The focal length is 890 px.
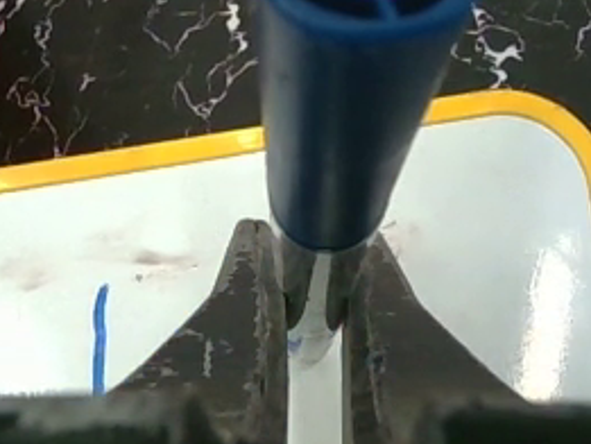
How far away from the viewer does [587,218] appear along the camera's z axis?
0.196 meters

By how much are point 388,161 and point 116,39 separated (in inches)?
21.42

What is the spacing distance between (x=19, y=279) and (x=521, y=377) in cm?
11.5

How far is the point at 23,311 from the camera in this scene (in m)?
0.206

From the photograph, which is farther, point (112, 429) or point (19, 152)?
point (19, 152)

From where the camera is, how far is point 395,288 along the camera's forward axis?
114 millimetres

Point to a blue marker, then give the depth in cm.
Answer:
[358,28], 4.9 cm

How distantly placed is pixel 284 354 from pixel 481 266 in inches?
3.84

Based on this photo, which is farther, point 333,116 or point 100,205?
point 100,205

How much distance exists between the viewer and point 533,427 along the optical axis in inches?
1.35

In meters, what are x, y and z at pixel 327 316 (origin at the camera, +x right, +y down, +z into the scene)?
(0.004, 0.012, 0.120)

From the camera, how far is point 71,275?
205 mm

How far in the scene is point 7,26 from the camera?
2.020ft

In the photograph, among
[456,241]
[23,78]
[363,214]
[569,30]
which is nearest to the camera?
[363,214]

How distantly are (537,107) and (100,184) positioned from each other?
3.97 inches

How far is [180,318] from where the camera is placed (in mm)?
204

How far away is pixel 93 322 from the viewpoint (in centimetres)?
20.5

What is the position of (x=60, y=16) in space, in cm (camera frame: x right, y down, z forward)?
(-16.3, -14.3, 61.2)
